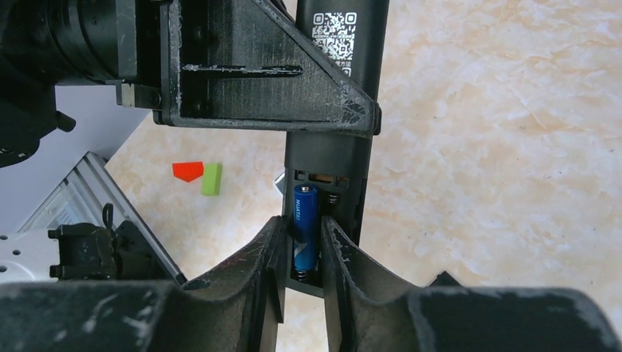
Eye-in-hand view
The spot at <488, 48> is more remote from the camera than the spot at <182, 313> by 15.2 inches.
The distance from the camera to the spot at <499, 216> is 14.0 inches.
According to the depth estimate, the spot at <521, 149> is 14.6 inches from the camera.
